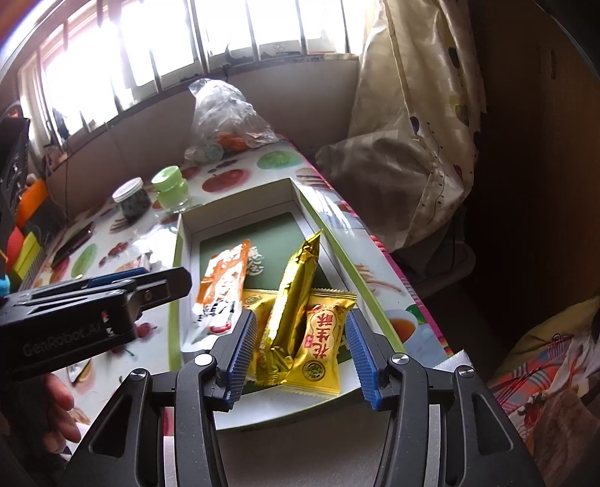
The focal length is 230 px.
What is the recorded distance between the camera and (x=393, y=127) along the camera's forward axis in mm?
511

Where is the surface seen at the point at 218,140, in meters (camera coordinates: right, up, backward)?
(-0.183, 0.259, -0.453)

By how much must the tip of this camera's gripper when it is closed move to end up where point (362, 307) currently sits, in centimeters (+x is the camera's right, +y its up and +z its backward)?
(4.7, -0.3, -3.8)

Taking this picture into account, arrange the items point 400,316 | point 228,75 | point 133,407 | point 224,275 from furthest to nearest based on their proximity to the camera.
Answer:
1. point 228,75
2. point 224,275
3. point 400,316
4. point 133,407

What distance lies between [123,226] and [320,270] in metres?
0.390

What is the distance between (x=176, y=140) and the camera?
52.1 centimetres

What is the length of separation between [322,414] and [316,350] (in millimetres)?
44

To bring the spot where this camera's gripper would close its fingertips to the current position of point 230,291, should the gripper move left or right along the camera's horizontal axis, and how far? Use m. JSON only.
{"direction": "left", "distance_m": 0.057}

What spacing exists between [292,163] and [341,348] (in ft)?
1.080

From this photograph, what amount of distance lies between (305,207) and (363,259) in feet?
0.276

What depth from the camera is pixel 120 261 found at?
0.895 feet

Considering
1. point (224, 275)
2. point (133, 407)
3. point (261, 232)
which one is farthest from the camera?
point (261, 232)

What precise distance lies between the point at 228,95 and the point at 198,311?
0.421 metres

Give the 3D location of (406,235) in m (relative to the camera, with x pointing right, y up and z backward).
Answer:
(0.249, 0.046, -0.494)

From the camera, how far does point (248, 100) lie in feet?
1.688

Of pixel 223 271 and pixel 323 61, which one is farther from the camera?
pixel 323 61

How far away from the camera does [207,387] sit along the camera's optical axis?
0.066 m

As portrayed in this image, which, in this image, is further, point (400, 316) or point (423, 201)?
point (423, 201)

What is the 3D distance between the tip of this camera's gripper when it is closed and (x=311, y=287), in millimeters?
70

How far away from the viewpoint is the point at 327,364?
13.5cm

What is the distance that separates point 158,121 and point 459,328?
3.701 ft

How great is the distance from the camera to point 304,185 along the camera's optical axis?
327mm

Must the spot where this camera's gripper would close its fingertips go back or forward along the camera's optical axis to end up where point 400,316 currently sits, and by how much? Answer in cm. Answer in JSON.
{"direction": "forward", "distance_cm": 3.8}

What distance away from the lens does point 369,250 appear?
0.732ft

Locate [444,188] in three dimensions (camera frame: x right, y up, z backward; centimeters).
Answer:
(33.3, 15.2, -43.8)

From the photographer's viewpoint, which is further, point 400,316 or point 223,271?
point 223,271

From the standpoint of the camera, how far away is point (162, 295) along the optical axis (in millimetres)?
106
